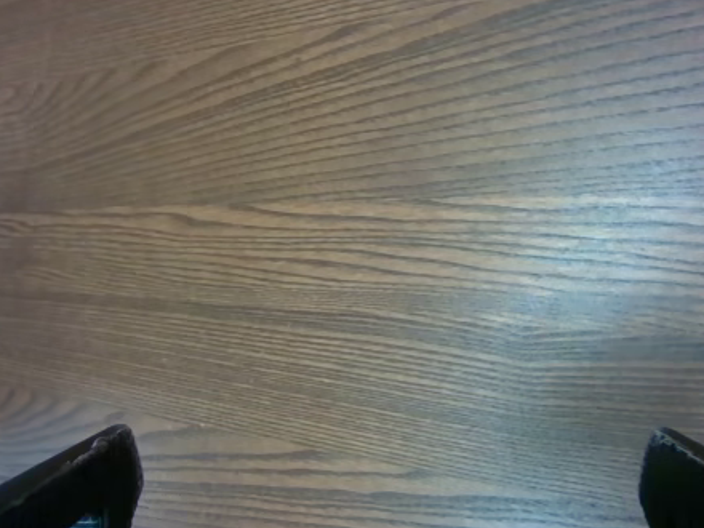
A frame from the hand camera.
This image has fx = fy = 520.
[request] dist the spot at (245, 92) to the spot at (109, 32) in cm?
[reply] About 16.8 cm
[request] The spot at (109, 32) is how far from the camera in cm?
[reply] About 46.3 cm
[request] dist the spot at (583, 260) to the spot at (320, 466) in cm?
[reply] About 20.9 cm
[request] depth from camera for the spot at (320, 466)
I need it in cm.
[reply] About 34.0 cm
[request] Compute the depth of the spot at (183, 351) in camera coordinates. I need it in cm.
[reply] About 40.2 cm
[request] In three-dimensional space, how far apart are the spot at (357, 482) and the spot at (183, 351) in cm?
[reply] About 16.7 cm
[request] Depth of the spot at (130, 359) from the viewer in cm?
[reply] About 42.8 cm
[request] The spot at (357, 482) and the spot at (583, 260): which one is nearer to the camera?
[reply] The spot at (583, 260)
